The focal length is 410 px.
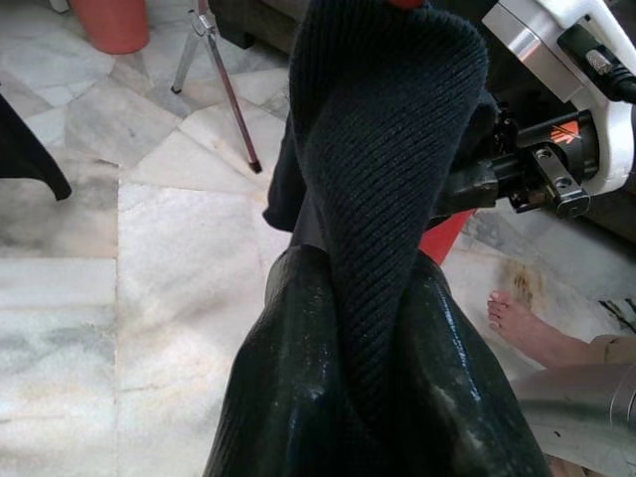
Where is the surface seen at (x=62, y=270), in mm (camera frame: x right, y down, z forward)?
(-552, 72, 853)

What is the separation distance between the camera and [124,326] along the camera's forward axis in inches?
31.47

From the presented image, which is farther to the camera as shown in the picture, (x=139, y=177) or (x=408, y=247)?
(x=139, y=177)

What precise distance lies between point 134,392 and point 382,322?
80.5cm

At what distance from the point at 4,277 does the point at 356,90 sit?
1.02m

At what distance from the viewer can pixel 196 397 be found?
737 millimetres

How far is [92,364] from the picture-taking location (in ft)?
2.48

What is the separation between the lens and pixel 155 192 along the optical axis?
985 mm

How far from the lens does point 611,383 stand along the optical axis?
0.31 meters

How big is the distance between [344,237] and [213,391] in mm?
765

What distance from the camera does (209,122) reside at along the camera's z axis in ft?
3.73

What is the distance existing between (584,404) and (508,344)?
0.66 metres

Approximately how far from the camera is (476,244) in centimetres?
113.7

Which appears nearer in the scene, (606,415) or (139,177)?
(606,415)

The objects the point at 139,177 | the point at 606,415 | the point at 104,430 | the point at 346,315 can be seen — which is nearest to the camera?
the point at 346,315

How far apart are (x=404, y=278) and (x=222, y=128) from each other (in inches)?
45.18

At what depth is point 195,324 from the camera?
0.81 metres

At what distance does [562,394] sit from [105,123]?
1.18 metres

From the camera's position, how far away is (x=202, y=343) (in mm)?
794

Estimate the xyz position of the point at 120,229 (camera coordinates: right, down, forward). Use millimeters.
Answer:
(-459, -19, 920)

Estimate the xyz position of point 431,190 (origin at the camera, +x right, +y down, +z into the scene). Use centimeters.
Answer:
(1.9, -0.8, 6.9)

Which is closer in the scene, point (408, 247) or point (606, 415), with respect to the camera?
point (408, 247)

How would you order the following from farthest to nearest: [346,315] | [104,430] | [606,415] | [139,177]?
[139,177]
[104,430]
[606,415]
[346,315]
